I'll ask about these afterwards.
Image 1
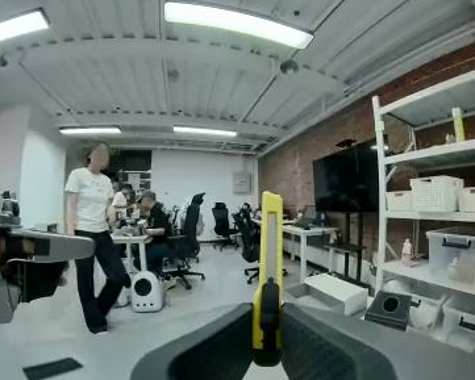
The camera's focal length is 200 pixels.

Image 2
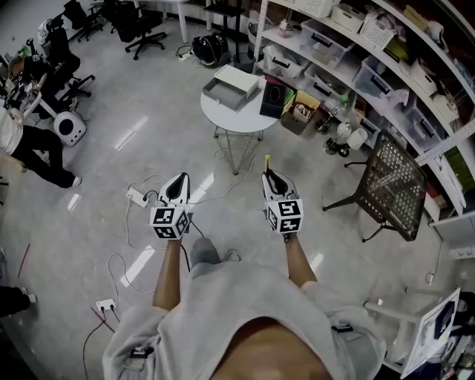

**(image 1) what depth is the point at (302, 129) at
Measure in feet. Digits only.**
11.8

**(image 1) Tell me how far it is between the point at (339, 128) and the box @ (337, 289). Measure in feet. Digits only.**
8.7

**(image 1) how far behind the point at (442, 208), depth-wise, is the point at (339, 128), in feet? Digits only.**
6.2

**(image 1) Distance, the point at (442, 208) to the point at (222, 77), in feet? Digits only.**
9.7

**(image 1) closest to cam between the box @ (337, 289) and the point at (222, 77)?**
box @ (337, 289)

